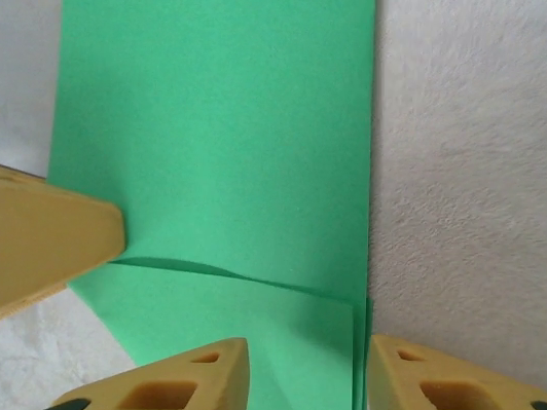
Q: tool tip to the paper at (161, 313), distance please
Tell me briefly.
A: Distance from the fingertips to the paper at (161, 313): 6.4cm.
